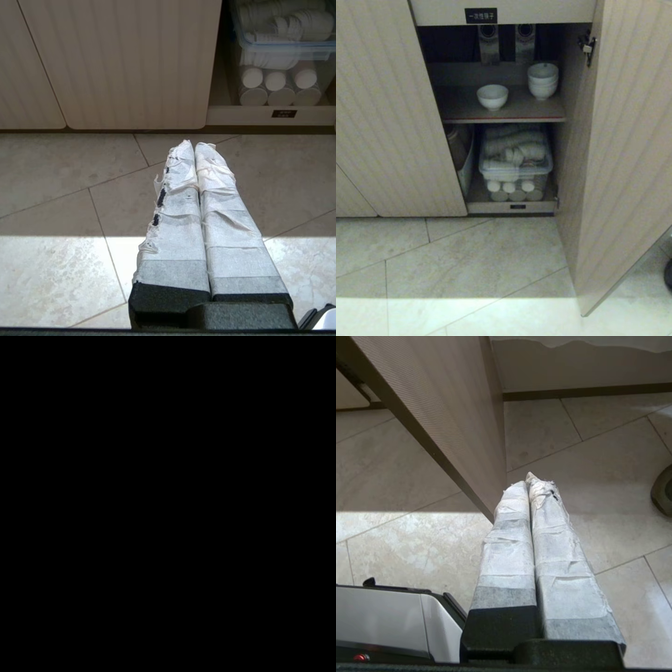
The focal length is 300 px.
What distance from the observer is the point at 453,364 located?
405 millimetres

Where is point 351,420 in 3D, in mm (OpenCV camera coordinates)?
(-521, -285, 1015)

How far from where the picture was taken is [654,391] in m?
0.843

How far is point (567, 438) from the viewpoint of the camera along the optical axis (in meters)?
0.850

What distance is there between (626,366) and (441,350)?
57.8 cm

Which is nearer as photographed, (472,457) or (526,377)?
(472,457)

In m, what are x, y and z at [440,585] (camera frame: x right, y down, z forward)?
(-0.169, 0.214, 0.785)

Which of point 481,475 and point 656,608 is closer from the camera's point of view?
point 481,475

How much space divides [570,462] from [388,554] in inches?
22.40

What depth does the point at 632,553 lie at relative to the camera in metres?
0.727

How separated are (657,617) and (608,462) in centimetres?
39.8

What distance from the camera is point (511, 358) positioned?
742mm

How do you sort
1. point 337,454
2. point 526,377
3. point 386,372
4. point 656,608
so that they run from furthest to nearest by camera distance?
point 337,454
point 526,377
point 656,608
point 386,372

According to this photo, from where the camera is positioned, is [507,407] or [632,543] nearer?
[632,543]

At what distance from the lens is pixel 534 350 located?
717 millimetres

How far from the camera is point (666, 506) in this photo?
27.58 inches

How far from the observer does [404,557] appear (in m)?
0.829

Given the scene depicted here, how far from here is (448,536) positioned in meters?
0.822

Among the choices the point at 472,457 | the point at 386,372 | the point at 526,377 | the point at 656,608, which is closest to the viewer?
the point at 386,372

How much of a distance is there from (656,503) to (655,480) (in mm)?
78

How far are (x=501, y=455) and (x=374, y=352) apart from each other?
1.865 ft

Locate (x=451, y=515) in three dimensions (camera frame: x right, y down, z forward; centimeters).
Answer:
(-14.6, 3.3, 83.8)

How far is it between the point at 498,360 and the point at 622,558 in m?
0.578
